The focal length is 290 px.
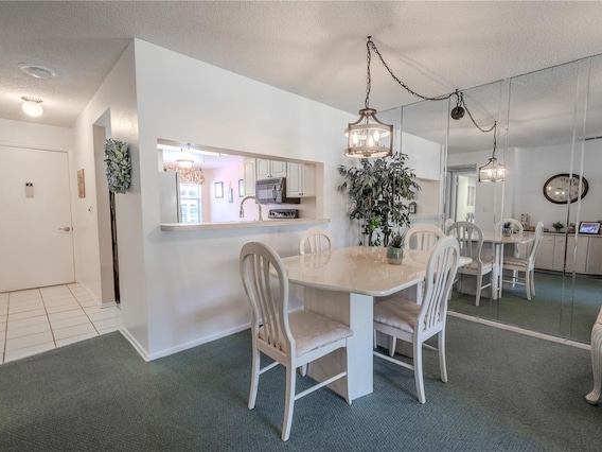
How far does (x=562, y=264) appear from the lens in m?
3.14

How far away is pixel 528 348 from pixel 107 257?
14.6 feet

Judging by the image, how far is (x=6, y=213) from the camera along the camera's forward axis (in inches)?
158

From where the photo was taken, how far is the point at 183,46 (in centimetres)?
224

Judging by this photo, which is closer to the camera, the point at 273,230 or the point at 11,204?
the point at 273,230

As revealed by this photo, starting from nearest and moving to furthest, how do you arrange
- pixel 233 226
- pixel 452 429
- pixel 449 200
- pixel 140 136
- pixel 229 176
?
pixel 452 429, pixel 140 136, pixel 233 226, pixel 449 200, pixel 229 176

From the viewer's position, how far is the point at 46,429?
1.60 meters

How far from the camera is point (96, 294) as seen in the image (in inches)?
145

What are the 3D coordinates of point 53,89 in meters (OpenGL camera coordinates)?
(-2.55, 1.40, -2.95)

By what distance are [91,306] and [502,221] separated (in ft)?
16.4

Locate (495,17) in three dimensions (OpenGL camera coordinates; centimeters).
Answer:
(128, 137, -192)

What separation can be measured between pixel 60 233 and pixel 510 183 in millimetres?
6240

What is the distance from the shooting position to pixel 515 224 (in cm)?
336

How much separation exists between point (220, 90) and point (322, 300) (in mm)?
2043

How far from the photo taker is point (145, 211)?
7.28 feet

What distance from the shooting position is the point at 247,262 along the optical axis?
162 cm

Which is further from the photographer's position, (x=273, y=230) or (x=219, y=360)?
(x=273, y=230)

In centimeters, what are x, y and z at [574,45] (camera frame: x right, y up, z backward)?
(214, 141, -229)

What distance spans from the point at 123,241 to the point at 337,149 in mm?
2624

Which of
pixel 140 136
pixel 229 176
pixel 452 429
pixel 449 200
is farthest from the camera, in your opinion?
pixel 229 176

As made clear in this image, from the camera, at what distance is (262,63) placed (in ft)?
8.19

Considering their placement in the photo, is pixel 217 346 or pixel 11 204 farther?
pixel 11 204

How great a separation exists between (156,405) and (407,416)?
4.98ft
